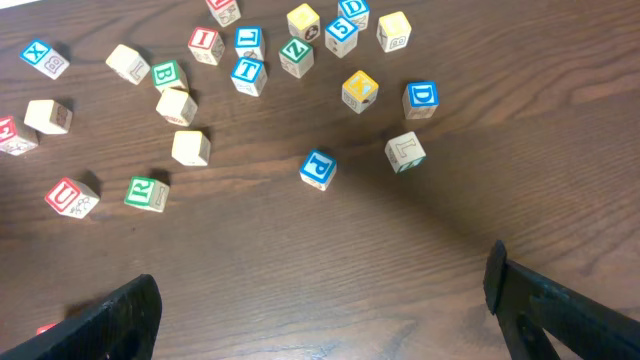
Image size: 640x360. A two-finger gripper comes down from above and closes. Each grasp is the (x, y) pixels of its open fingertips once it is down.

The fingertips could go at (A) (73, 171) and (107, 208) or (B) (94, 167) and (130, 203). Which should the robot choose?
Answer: A

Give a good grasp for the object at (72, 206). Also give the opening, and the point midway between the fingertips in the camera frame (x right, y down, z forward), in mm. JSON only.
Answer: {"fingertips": [[51, 219], [105, 181]], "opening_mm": 70, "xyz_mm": [-269, 25, 363]}

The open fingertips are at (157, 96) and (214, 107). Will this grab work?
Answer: No

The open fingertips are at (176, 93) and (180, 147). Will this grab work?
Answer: No

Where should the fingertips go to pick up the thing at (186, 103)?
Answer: [[152, 108], [212, 108]]

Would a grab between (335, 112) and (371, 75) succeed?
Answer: Yes

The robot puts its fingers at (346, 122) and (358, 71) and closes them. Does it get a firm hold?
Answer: Yes

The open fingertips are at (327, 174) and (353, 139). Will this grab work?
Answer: No

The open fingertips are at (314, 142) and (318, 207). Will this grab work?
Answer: Yes

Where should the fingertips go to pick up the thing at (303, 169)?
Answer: [[298, 162], [340, 185]]

